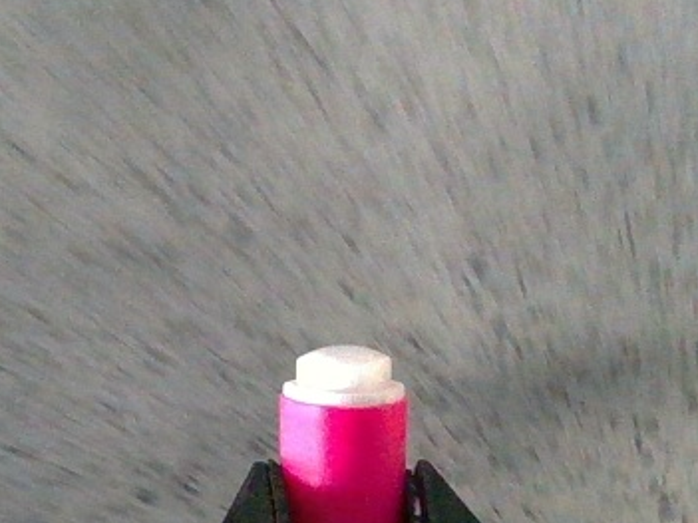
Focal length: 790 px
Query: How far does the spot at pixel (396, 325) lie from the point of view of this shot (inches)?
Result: I'd estimate 7.4 inches.
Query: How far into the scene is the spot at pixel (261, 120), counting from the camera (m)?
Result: 0.214 metres or so.
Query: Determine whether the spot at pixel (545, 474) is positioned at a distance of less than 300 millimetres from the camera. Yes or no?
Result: Yes.
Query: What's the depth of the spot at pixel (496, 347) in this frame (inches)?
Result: The camera is 7.1 inches from the spot at pixel (496, 347).
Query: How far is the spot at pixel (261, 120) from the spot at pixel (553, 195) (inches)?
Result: roughly 3.1 inches
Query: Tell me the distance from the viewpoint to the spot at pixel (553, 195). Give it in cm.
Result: That's 18.8 centimetres.
